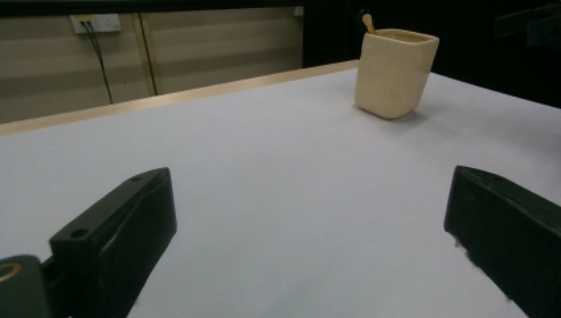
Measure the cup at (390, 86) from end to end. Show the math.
Physical span ≈ 13.8 cm
Edge pixels: (384, 118), (403, 30)
Span in pixels = √((403 - 384)² + (118 - 30)²) = 90 px
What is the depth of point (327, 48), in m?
1.438
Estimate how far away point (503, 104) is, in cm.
49.3
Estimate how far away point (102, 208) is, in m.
0.065
